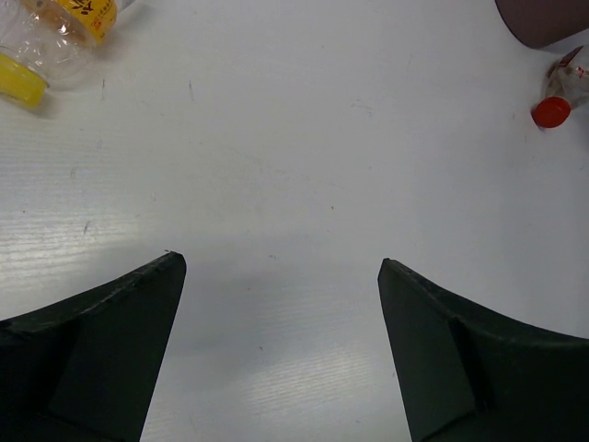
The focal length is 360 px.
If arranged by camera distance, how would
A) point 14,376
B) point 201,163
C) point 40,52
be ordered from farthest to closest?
point 201,163
point 40,52
point 14,376

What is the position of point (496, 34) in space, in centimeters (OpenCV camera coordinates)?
(27.7, -26.1, 49.1)

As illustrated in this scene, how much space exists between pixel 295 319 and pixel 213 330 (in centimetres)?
7.3

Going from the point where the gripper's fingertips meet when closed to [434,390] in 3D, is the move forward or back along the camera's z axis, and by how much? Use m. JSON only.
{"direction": "back", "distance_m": 0.058}

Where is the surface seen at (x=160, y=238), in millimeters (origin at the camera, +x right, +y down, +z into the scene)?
(-101, 11, 272)

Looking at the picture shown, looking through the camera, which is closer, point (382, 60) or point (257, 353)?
point (257, 353)

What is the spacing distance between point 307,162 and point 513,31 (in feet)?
1.319

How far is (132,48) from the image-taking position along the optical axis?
275mm

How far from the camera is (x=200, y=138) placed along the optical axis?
293 mm

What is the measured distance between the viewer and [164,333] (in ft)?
0.426

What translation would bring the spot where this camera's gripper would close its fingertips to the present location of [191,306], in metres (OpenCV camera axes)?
(-0.073, 0.046, 0.129)

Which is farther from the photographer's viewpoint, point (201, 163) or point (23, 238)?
point (201, 163)

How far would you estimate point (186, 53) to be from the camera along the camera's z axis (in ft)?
0.964

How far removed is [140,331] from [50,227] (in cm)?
17.9

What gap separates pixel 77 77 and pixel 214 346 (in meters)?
0.223

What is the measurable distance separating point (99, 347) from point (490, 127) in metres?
0.509

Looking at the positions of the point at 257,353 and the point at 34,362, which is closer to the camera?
the point at 34,362

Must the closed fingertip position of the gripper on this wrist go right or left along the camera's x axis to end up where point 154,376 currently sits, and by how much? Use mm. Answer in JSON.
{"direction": "left", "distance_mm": 41}

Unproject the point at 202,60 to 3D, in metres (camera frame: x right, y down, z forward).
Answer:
(-0.076, -0.137, 0.300)

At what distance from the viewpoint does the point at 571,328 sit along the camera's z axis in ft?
1.672

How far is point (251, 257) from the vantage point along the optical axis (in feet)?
0.996

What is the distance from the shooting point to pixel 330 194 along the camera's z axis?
1.132ft

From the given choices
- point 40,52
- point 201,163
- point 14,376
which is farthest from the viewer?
point 201,163

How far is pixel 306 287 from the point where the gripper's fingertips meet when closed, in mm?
180

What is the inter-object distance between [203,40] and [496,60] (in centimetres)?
40.1

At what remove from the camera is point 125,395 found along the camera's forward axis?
10.1 centimetres

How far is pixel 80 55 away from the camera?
24.8 cm
